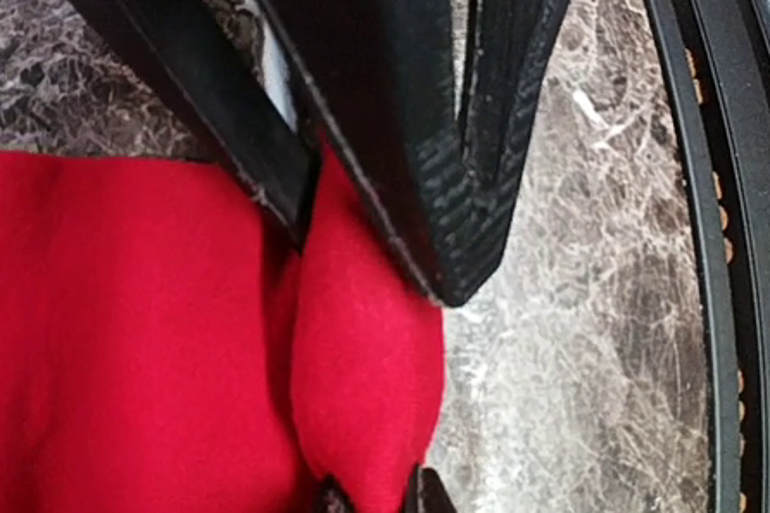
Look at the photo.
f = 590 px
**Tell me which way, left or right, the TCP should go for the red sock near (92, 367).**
left

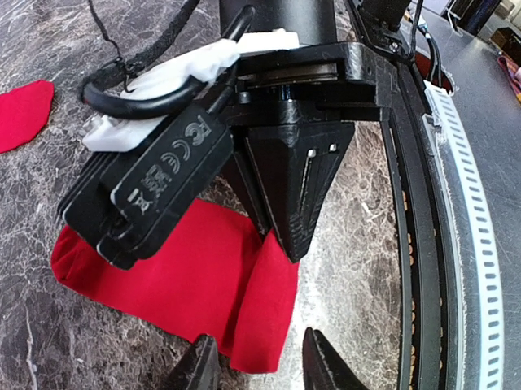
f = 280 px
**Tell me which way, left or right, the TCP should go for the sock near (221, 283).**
left

